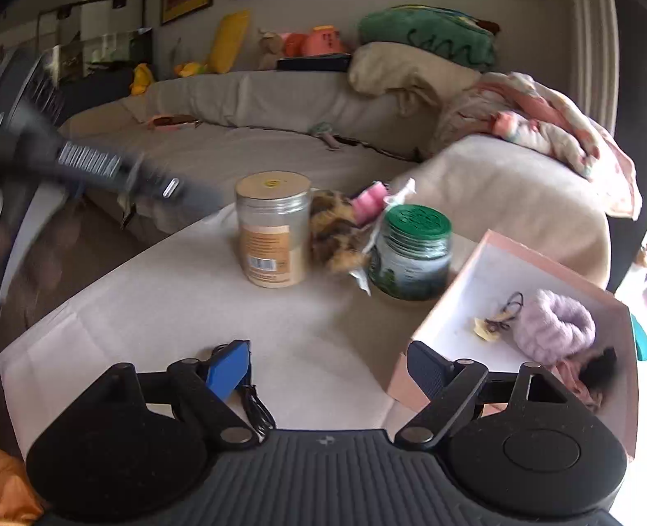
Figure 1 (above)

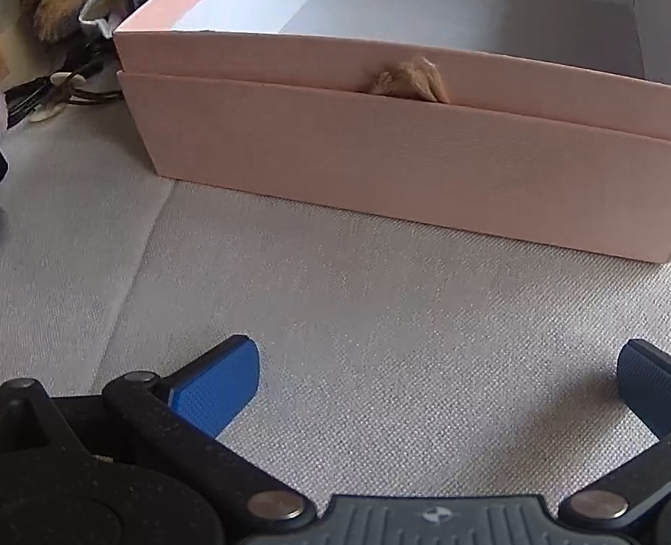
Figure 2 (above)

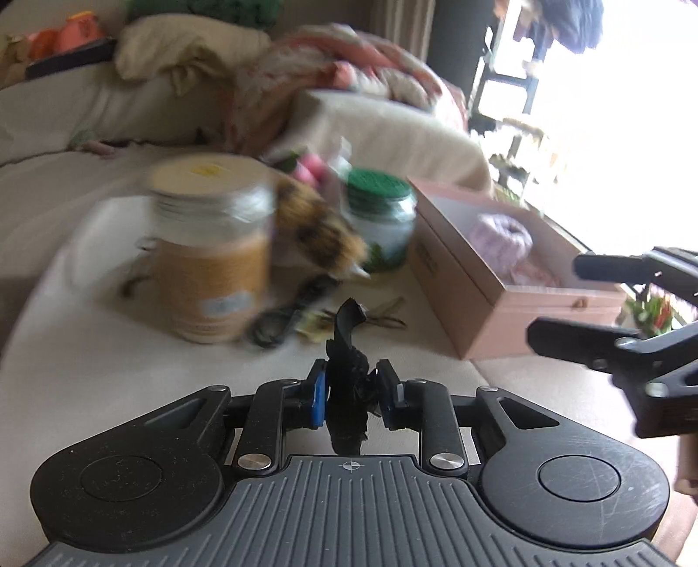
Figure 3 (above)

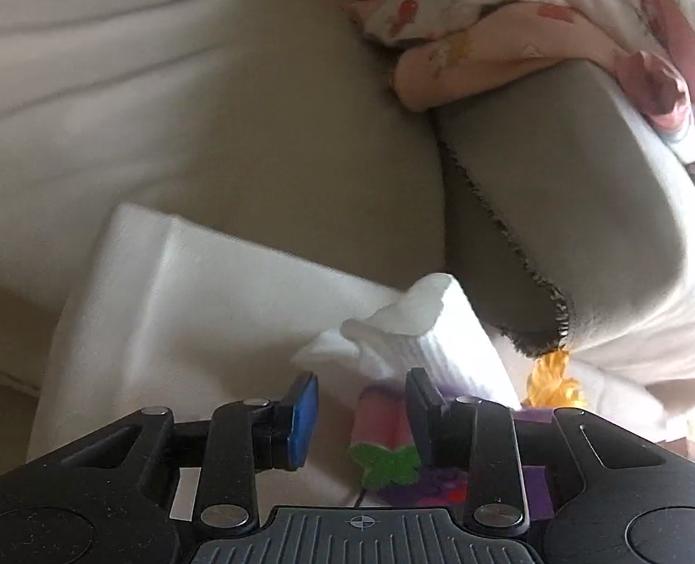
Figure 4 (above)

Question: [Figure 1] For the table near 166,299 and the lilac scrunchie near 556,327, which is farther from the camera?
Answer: The table, by depth.

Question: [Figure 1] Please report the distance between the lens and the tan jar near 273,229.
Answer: The camera is 26.8 cm from the tan jar near 273,229.

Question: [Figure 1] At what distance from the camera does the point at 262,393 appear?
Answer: About 21.3 cm from the camera.

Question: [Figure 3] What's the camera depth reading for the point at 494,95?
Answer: Roughly 239.2 cm from the viewpoint.

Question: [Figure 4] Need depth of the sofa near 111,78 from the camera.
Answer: It's 27.5 cm away.

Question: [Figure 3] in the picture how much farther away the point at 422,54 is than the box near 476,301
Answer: The point at 422,54 sits 46.3 cm further back.

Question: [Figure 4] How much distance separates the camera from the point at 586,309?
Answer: 23.5 cm, roughly.

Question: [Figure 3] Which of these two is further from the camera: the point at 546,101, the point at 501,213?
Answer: The more distant is the point at 546,101.

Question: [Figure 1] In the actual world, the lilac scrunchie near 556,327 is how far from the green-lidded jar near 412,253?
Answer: Straight line: 14.8 cm.

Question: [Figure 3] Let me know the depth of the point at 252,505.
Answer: It's 4.7 cm away.

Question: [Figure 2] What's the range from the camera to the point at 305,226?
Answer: About 18.7 cm from the camera.

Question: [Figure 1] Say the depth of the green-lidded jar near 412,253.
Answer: It's about 25.8 cm away.

